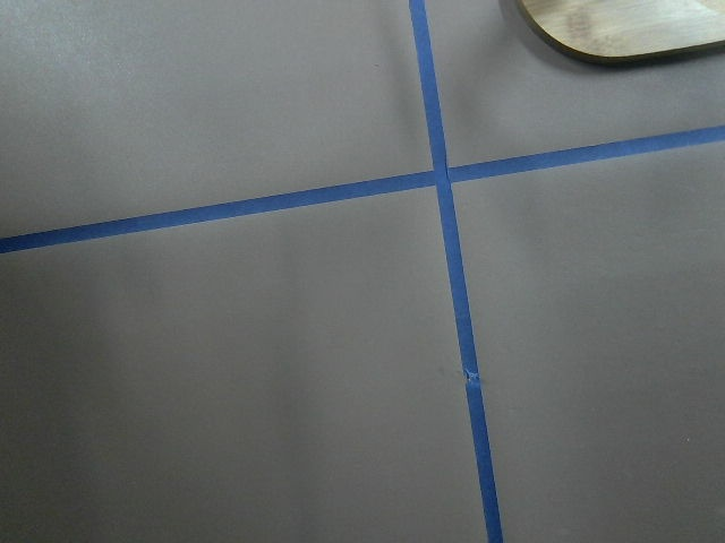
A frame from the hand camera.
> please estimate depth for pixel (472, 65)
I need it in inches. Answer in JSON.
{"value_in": 13.6}
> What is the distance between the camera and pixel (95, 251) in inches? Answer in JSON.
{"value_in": 14.1}
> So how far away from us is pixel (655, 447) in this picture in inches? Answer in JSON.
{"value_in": 13.6}
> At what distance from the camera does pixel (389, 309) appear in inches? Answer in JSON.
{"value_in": 13.8}
